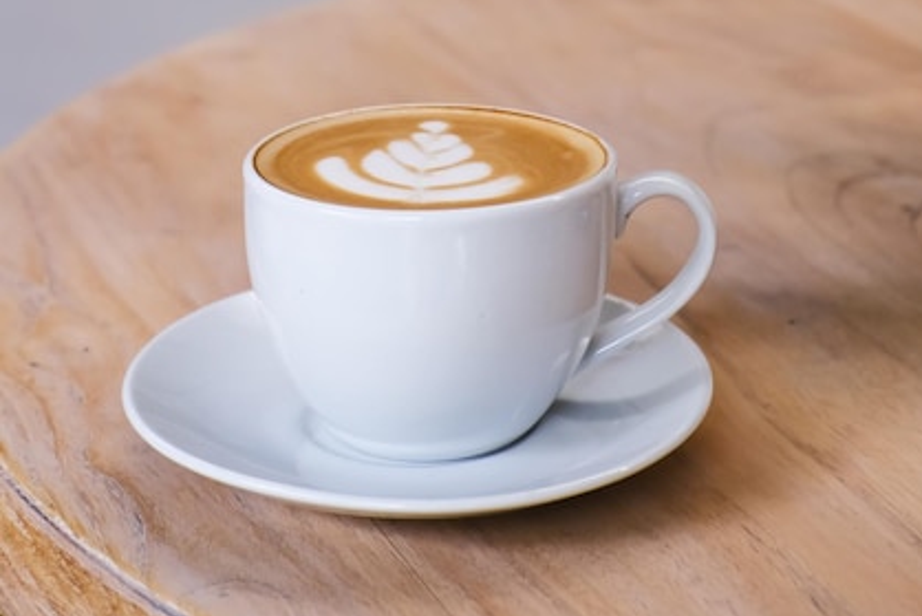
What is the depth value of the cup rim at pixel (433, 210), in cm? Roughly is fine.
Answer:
~69 centimeters.
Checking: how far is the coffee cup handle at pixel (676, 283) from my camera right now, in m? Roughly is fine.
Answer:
~0.73 meters.
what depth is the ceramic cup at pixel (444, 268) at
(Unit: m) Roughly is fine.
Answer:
~0.68 meters.
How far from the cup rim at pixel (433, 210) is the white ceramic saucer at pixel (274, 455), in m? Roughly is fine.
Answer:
~0.08 meters.
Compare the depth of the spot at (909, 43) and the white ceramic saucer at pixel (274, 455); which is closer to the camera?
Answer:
The white ceramic saucer at pixel (274, 455).
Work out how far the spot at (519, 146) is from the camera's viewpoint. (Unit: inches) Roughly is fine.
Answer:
~29 inches.
